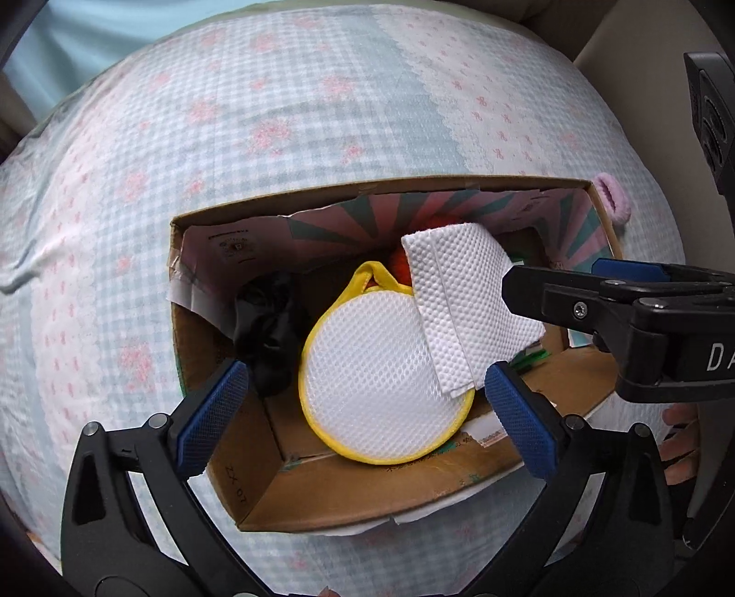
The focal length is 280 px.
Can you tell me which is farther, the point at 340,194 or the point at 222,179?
the point at 222,179

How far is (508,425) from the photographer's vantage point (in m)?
0.09

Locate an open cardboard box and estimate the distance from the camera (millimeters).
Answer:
[368, 498], 118 millimeters

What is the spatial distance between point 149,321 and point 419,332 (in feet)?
0.77

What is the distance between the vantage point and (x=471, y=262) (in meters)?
0.17

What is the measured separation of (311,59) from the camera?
29.0cm

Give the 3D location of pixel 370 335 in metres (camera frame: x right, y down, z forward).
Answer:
(0.001, 0.030, 0.156)

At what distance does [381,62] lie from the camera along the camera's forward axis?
30.3cm

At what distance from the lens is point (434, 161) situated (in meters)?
0.28

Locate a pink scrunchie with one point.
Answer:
(611, 198)

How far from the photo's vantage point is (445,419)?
6.14 inches

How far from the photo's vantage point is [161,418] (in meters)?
0.07

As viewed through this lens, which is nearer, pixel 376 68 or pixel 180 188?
pixel 180 188

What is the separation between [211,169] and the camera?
0.24 metres

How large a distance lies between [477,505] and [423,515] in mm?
142

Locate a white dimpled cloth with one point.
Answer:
[464,303]

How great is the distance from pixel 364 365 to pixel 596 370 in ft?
0.64

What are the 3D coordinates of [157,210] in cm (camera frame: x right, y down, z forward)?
(-21.5, -7.2, 22.4)

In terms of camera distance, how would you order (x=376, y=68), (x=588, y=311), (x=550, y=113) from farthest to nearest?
(x=550, y=113) → (x=376, y=68) → (x=588, y=311)

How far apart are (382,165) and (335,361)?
0.20 m
